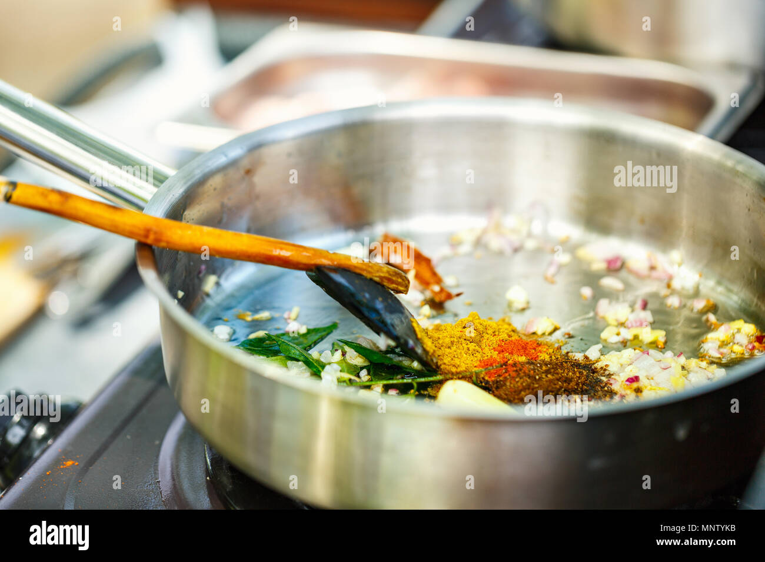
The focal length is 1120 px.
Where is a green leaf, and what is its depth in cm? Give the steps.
Pixel: (295, 340)
Edges: (236, 346), (336, 327)
Size in pixels = √((336 - 236)² + (346 - 327)²) = 102 px
Actual size ≈ 4.0 cm
Distance = focal length · actual size / size in pixels = 1120 · 4.0 / 102 = 43.9 cm
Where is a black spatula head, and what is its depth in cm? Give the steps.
Pixel: (372, 307)
Edges: (316, 267), (433, 361)
Size in pixels = √((433 - 316)² + (361 - 267)²) = 150 px
Actual size ≈ 5.5 cm
Distance = focal length · actual size / size in pixels = 1120 · 5.5 / 150 = 41.1 cm
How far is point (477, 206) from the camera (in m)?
0.542
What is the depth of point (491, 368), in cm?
40.8
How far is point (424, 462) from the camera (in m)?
0.329
